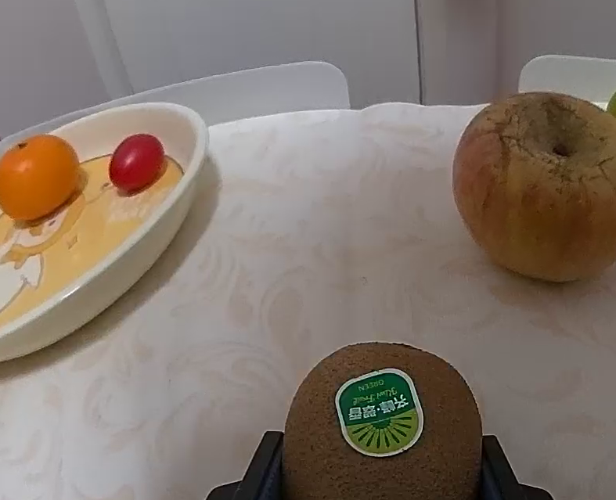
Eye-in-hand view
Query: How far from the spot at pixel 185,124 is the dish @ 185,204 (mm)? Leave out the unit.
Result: 71
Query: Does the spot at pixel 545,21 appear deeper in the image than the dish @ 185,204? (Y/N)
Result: Y
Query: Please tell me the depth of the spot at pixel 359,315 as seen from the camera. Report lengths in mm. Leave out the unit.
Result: 170
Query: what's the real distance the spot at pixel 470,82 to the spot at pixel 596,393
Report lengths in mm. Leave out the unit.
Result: 1126
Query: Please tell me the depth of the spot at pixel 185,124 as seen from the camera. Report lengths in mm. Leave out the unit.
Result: 257
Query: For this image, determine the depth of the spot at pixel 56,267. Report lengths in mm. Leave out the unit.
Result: 225
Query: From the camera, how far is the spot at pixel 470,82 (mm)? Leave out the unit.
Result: 1104
